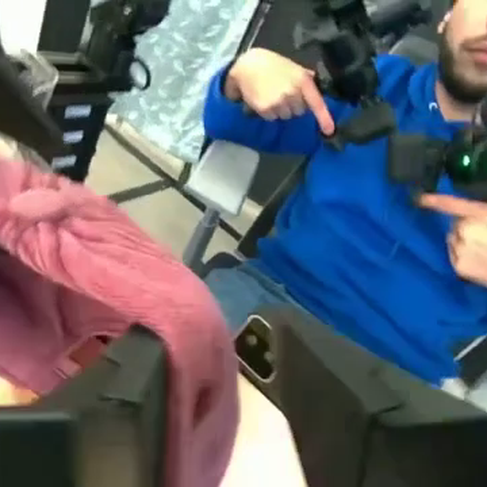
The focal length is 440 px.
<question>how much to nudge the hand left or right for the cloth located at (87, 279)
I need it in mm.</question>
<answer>Close to 36 millimeters to the left.</answer>
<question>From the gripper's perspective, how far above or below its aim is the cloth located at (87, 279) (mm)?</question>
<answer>Around 12 millimeters up, I think.</answer>
